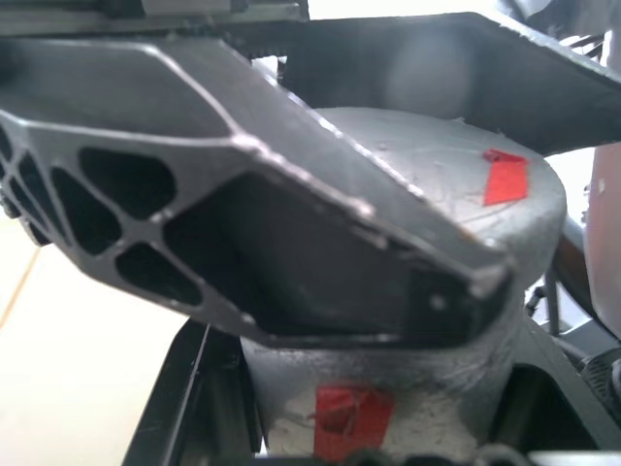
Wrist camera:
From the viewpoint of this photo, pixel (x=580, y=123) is 6.3 centimetres away.
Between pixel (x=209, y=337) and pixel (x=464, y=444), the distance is 4.7 centimetres.
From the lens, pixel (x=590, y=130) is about 6.4 centimetres away.
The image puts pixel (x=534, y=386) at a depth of 6.1 centimetres.
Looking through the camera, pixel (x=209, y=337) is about 6.5 centimetres away.
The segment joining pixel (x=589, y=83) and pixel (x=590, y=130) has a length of 0.9 centimetres.
